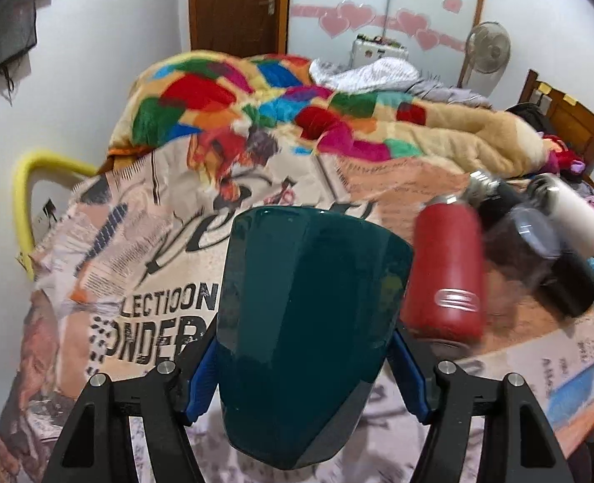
quick q: the dark green cup under 10 centimetres from the cam?
yes
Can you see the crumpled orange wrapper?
no
